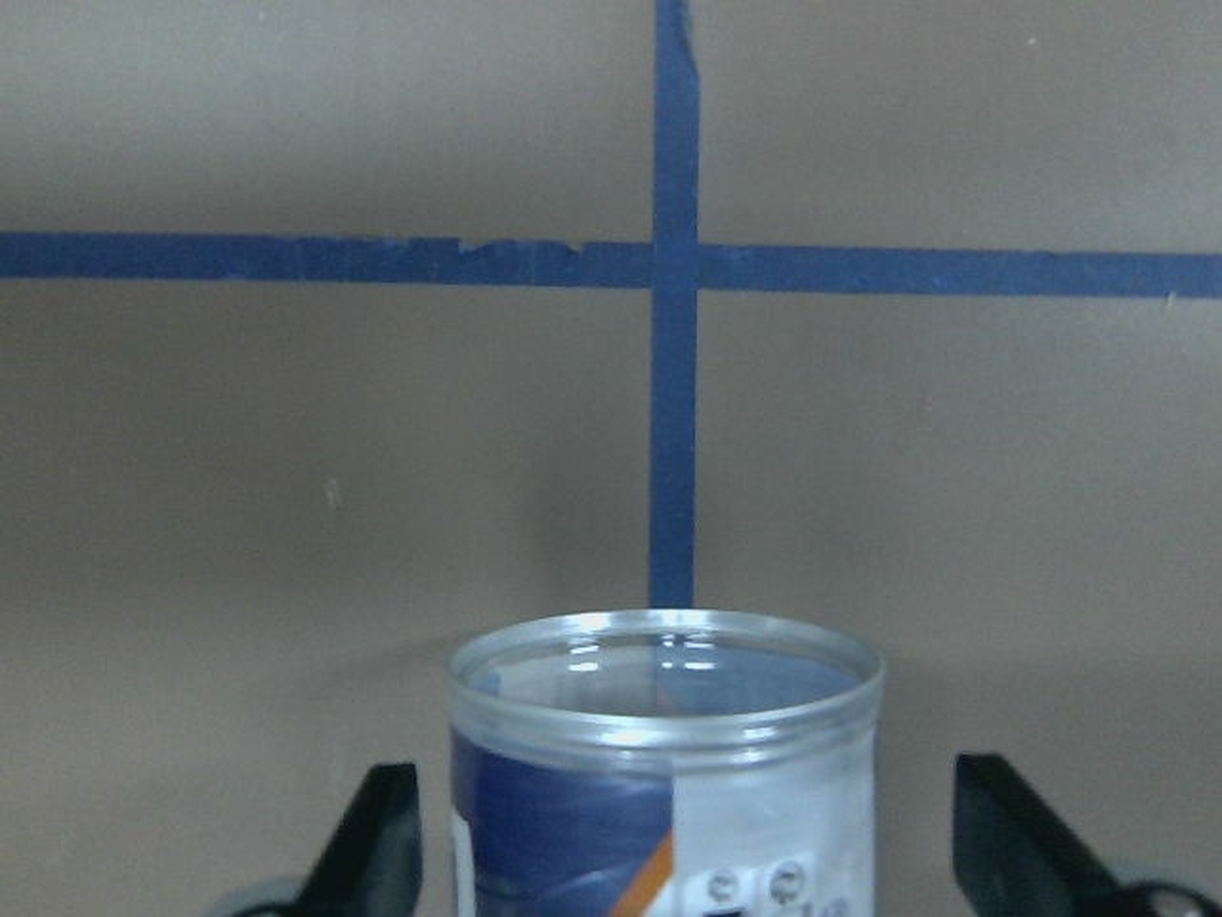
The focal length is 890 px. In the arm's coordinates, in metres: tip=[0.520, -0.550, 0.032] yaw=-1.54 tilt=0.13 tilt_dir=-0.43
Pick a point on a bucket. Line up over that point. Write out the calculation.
Bucket: pixel (669, 767)
Going straight down, the gripper lands at: (681, 781)
Offset right in the picture ~ -0.006 m
Offset up in the picture ~ 0.015 m
Picture right, in the arm's axes = (cos(yaw), sin(yaw)) = (cos(-1.54), sin(-1.54)) = (0.031, -1.000)
Picture up, in the arm's axes = (-sin(yaw), cos(yaw)) = (1.000, 0.031)
Move = offset right * picture right + offset up * picture up = -0.006 * (0.031, -1.000) + 0.015 * (1.000, 0.031) = (0.015, 0.006) m
New position = tip + move = (0.520, -0.550) + (0.015, 0.006) = (0.535, -0.544) m
Length of the move = sqrt(0.015**2 + 0.006**2) = 0.016 m
Lined up to begin with (within 0.02 m)? 0.016 < 0.02, so yes
